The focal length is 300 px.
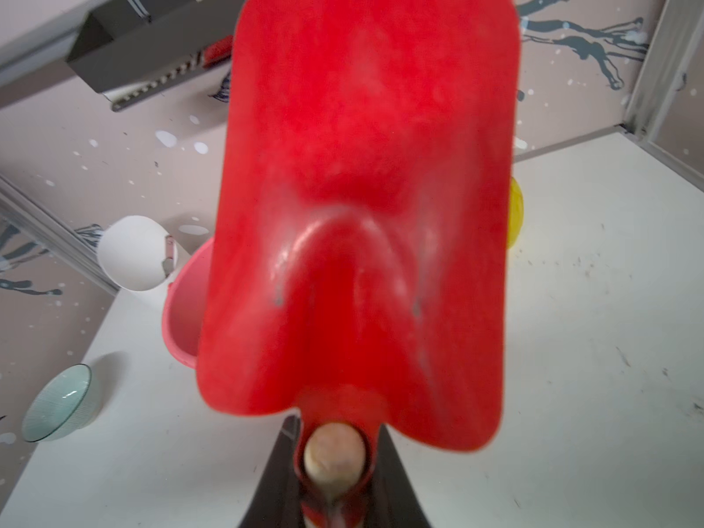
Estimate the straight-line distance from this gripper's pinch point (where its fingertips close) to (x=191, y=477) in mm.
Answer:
424

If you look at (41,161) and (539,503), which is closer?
(539,503)

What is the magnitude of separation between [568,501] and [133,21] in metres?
0.714

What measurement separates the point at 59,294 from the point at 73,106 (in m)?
0.390

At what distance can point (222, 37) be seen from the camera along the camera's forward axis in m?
0.313

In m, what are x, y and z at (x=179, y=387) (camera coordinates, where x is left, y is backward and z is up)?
(0.287, -0.483, -0.192)

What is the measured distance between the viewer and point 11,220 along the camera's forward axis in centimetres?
57.5

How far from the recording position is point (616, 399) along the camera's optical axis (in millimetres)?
326

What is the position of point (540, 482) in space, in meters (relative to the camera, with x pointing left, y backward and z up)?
(-0.185, -0.301, -0.200)

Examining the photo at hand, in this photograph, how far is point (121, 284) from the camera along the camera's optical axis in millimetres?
489

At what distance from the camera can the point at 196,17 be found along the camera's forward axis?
0.965ft

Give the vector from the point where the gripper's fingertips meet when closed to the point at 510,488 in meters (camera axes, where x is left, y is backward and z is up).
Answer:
(-0.161, -0.208, -0.159)

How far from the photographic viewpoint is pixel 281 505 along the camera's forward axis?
0.062 m

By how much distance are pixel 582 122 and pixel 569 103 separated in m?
0.053

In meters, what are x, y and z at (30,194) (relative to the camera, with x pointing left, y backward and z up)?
(0.670, -0.586, 0.136)

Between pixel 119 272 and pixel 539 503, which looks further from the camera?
pixel 119 272

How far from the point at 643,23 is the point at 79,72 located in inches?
32.88

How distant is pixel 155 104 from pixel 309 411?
2.087 ft

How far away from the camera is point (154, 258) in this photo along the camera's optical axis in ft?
1.823

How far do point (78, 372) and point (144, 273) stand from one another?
0.187 m

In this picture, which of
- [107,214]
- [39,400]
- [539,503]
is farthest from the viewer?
[107,214]

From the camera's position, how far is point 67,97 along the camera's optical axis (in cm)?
48.3

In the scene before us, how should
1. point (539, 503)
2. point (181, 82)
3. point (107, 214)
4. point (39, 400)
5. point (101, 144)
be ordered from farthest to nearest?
point (107, 214)
point (101, 144)
point (39, 400)
point (181, 82)
point (539, 503)

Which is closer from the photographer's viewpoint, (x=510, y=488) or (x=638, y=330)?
(x=510, y=488)

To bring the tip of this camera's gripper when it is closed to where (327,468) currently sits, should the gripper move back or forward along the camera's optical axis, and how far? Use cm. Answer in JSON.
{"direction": "back", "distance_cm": 2.5}

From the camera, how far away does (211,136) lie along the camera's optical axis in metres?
0.559

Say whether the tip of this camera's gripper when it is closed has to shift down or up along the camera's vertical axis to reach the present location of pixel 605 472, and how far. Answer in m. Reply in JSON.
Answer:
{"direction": "down", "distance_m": 0.136}
